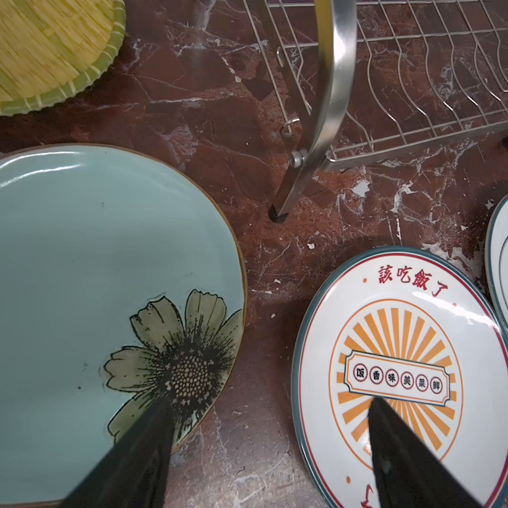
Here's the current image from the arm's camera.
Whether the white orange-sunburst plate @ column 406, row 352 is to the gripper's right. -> yes
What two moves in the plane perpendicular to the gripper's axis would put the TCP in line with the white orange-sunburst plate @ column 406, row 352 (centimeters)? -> right by 11.3 cm / down by 8.9 cm
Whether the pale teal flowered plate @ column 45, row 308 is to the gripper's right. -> no
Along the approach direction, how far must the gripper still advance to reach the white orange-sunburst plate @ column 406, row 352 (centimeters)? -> 11.6 cm
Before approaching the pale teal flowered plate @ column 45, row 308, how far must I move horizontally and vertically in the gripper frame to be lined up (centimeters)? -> left by 14.1 cm / down by 2.1 cm
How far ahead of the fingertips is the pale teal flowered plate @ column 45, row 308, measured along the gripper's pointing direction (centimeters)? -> 8.5 cm
